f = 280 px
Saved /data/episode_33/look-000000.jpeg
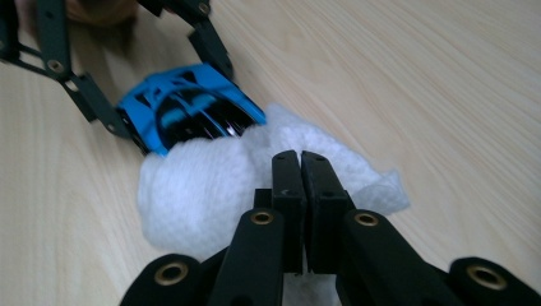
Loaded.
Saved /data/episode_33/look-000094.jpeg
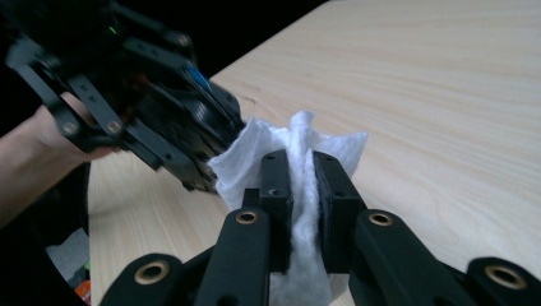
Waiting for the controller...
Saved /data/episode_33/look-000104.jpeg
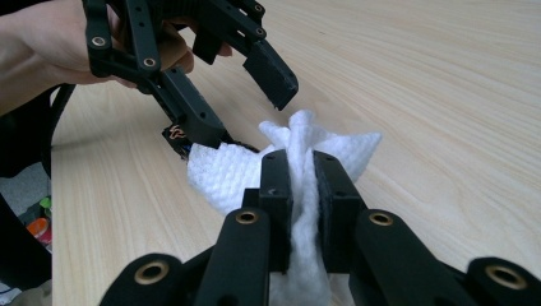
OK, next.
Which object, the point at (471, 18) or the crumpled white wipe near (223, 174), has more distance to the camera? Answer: The point at (471, 18)
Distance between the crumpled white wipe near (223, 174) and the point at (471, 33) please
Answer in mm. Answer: 319 mm
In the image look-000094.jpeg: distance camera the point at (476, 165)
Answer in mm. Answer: 193 mm
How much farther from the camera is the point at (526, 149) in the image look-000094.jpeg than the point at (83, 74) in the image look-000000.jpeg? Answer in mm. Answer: 48 mm
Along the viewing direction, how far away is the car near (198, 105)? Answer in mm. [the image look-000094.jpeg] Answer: 149 mm
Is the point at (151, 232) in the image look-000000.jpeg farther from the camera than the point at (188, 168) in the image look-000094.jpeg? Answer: No
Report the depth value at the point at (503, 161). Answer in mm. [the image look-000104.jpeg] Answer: 179 mm
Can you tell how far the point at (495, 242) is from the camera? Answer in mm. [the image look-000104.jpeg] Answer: 148 mm
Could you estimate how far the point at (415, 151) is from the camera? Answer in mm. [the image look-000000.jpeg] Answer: 173 mm
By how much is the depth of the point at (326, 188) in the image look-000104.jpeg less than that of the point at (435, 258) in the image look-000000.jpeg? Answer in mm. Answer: 60 mm
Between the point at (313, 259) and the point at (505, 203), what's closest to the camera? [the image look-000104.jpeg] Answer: The point at (313, 259)
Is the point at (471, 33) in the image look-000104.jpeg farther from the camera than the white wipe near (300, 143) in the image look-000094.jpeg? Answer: Yes
